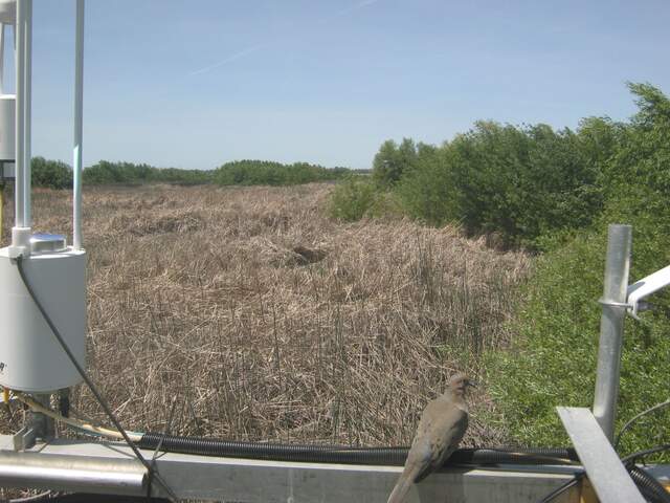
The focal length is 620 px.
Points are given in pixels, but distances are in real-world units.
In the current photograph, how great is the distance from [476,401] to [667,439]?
1.81 metres

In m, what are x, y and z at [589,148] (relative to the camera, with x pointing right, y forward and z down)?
(4.34, 10.48, -1.75)

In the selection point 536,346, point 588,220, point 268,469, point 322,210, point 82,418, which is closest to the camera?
point 268,469

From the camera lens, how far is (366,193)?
17.5 meters

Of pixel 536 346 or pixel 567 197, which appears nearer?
pixel 536 346

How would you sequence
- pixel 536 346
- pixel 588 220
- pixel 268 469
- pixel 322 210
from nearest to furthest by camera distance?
pixel 268 469 → pixel 536 346 → pixel 588 220 → pixel 322 210

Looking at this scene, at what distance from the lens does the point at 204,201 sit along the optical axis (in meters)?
22.2

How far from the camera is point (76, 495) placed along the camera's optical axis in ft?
7.82

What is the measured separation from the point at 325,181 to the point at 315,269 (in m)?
39.1

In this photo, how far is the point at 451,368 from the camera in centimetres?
522

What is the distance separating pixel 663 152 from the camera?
6074 mm

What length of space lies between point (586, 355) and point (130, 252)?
817 centimetres

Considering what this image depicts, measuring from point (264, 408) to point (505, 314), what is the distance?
2833mm

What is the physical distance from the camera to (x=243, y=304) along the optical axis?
673 cm

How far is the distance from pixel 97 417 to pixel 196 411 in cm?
76

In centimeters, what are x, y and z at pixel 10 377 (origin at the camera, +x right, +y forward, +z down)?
(-115, 219, 45)

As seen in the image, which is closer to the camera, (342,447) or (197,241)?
(342,447)

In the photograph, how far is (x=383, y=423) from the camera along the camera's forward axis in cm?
423

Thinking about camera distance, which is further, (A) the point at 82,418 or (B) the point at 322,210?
(B) the point at 322,210

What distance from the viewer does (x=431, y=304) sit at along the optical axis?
6.52m

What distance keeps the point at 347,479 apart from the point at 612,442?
0.88 meters

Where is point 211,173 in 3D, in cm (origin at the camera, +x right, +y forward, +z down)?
(-1381, 6919, -876)

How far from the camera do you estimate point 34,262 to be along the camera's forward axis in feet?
7.00
